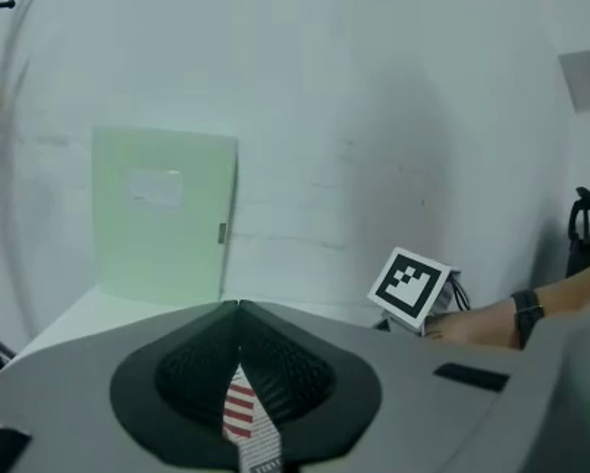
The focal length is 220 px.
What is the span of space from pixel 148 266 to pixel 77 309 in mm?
159

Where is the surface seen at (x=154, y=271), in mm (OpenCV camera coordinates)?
(-243, 72, 349)

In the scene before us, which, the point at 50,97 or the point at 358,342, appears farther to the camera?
the point at 50,97

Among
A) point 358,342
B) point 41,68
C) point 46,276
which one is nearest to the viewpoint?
point 358,342

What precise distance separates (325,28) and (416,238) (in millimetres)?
492

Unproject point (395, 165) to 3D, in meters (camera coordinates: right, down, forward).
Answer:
(0.215, -0.139, 0.450)

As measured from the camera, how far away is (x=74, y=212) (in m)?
0.348

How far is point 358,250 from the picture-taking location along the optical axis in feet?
1.624

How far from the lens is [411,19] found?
13.70 inches

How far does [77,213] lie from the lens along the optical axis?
1.151ft

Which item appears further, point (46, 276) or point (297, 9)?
point (46, 276)

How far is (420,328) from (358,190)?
0.302 metres

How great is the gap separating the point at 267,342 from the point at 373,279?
480 mm

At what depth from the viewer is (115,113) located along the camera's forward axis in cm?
30.1

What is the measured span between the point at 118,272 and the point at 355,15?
70.1 centimetres

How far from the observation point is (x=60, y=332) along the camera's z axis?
22.2 cm

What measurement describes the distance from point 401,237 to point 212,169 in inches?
16.91

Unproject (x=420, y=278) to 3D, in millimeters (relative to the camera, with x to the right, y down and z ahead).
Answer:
(124, 44, 220)

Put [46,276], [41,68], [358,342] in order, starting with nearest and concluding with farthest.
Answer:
1. [358,342]
2. [41,68]
3. [46,276]

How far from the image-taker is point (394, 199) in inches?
18.67

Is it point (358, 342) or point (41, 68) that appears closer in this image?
point (358, 342)

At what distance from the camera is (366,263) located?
0.511 meters

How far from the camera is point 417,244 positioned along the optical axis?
528mm
